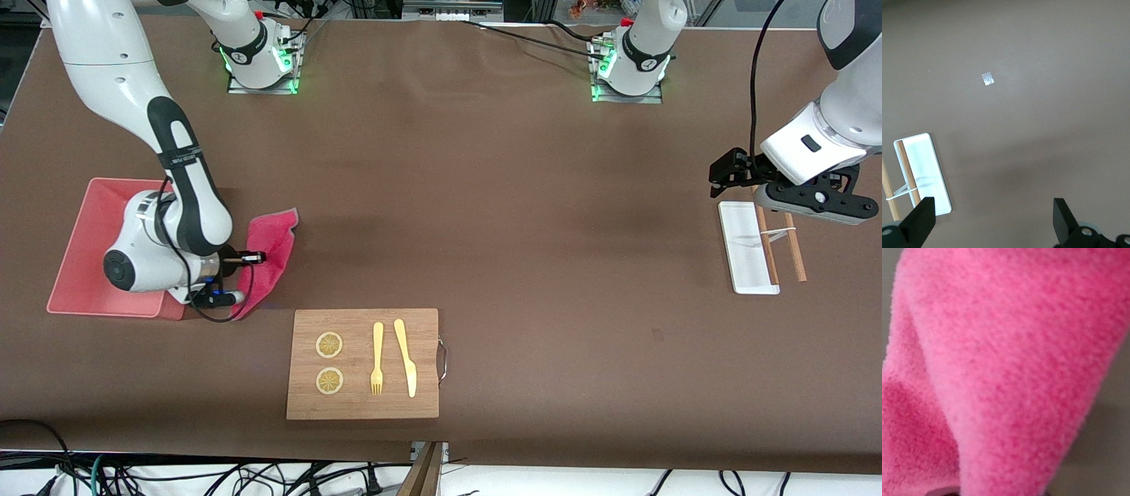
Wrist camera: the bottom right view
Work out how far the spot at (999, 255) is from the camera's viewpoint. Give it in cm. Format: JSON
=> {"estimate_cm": 11.6}
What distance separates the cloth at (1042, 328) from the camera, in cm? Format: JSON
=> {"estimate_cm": 11.5}
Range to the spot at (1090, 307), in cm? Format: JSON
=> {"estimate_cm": 11.5}
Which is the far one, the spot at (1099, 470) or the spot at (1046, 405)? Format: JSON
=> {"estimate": "spot at (1099, 470)"}
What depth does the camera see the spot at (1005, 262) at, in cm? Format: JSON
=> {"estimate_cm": 11.6}
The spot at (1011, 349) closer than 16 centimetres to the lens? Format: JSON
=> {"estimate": true}
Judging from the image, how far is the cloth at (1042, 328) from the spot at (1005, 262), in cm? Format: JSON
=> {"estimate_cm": 2.2}
